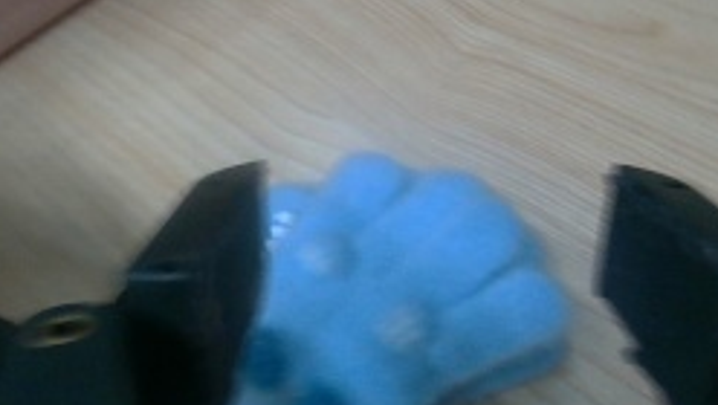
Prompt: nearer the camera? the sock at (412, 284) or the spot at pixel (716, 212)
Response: The spot at pixel (716, 212) is in front.

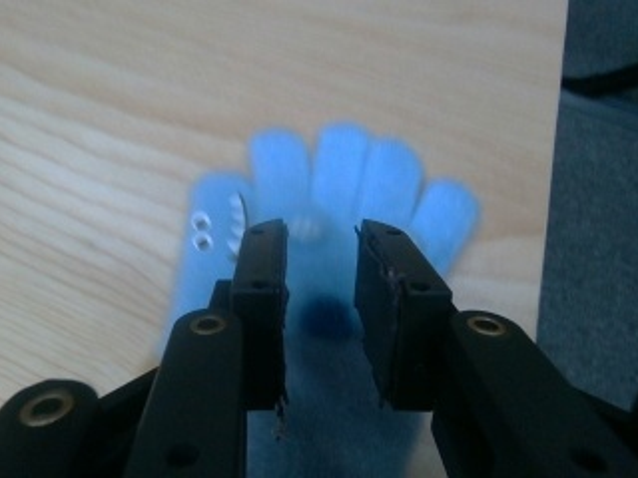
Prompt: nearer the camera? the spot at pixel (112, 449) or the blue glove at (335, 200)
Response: The spot at pixel (112, 449) is in front.

